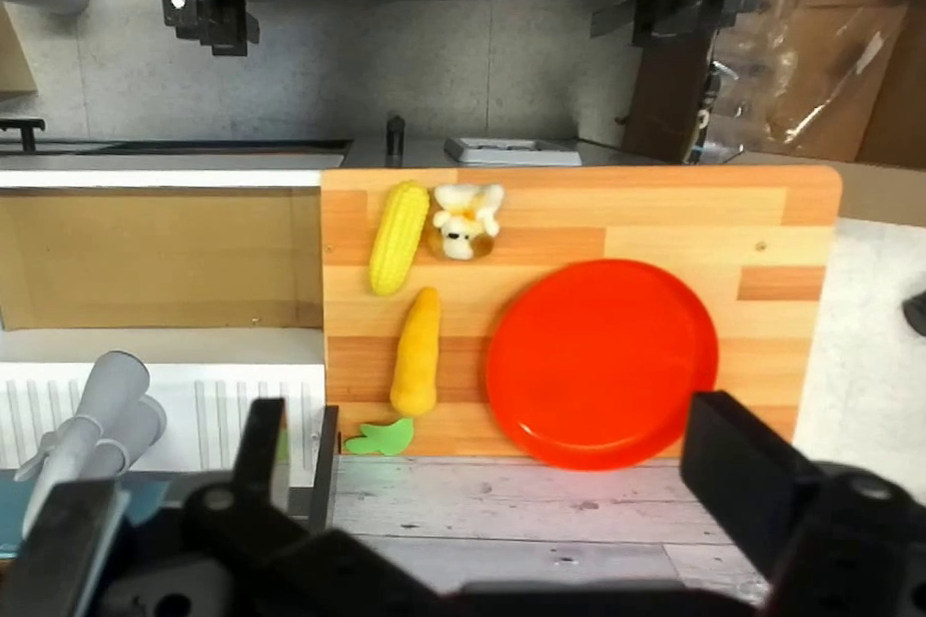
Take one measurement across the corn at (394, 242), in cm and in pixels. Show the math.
Real size ~ 9.0 cm
Opposite edges: (378, 294), (415, 182)
Size in pixels = sqrt((415 - 378)**2 + (294 - 182)**2) = 118 px
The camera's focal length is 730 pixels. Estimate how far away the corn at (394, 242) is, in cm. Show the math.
Depth = focal length * real size / size in pixels = 730 * 9.0 / 118 = 55.7 cm
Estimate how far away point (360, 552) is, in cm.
9.5
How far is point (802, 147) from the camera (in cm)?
106.9
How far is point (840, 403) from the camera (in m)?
1.181
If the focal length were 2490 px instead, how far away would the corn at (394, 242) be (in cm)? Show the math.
Depth = focal length * real size / size in pixels = 2490 * 9.0 / 118 = 189.9 cm
